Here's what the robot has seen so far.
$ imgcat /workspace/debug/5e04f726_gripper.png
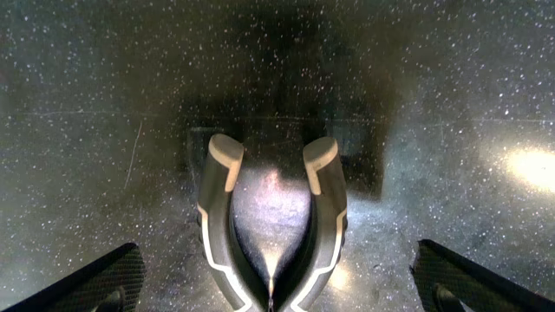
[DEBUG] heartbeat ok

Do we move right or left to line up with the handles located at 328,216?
right
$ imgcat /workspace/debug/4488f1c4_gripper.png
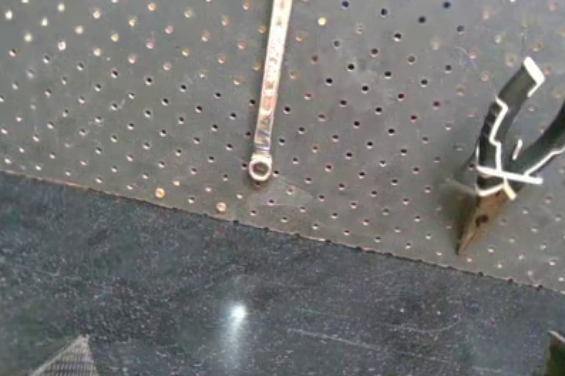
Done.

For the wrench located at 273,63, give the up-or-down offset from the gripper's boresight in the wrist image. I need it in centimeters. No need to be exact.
up: 1 centimeter
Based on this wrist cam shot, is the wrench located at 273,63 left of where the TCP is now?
yes
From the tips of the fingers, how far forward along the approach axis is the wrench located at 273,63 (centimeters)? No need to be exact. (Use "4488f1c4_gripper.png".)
25 centimeters
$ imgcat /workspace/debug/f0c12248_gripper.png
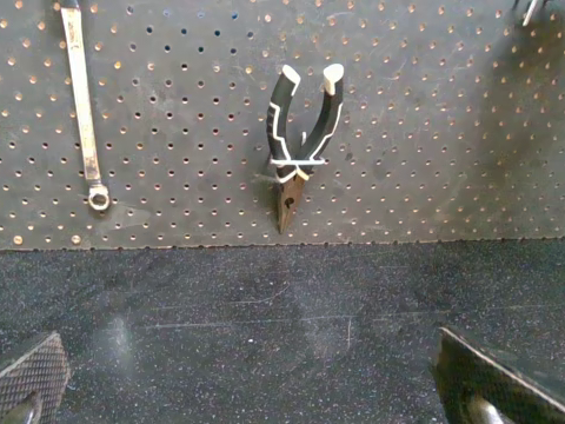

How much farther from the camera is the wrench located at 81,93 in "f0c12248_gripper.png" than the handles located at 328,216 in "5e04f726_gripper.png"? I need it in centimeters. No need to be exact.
20 centimeters
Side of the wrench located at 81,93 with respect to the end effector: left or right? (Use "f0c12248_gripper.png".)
left
